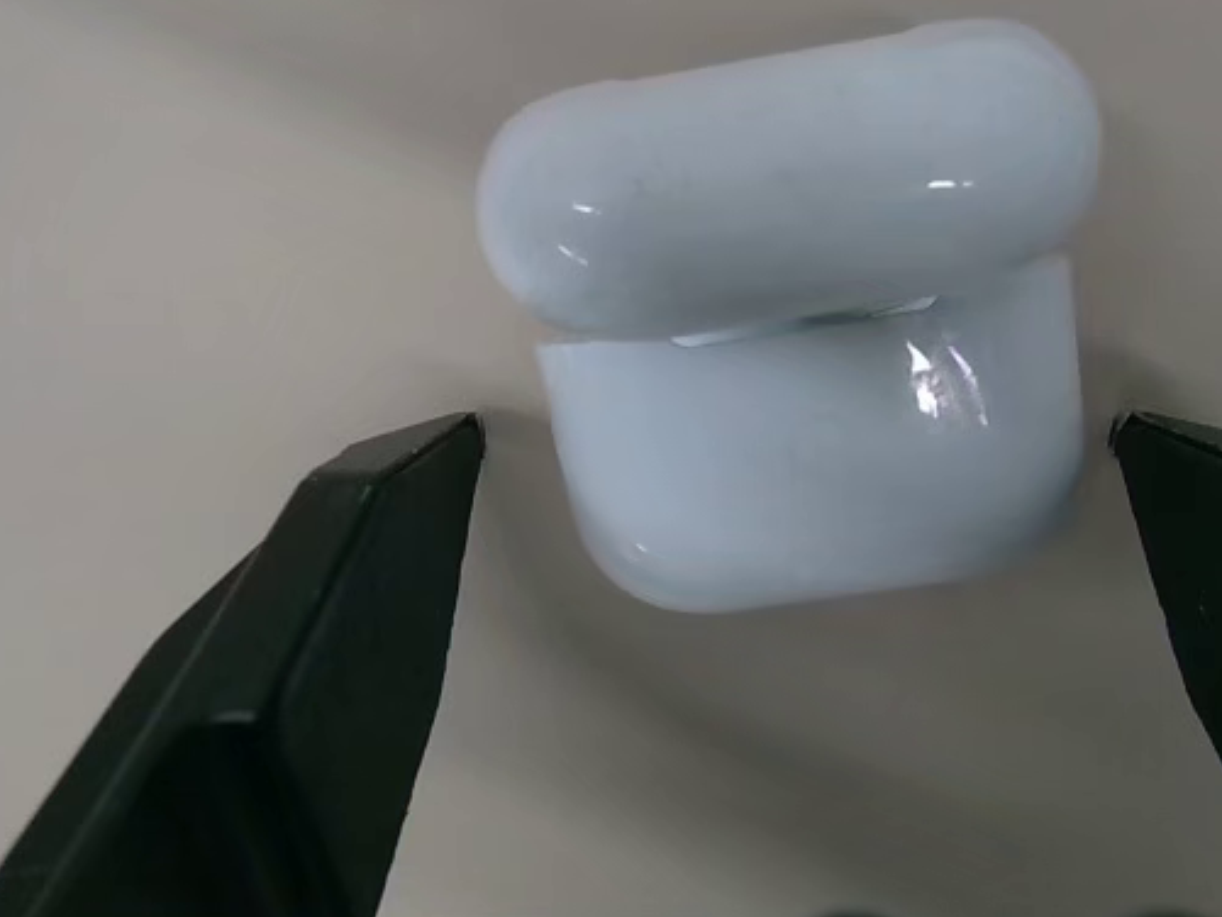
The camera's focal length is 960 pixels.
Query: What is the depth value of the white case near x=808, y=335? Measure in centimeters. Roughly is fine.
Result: Looks like 8 centimeters.
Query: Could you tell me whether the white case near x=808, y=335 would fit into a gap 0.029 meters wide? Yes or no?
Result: No.
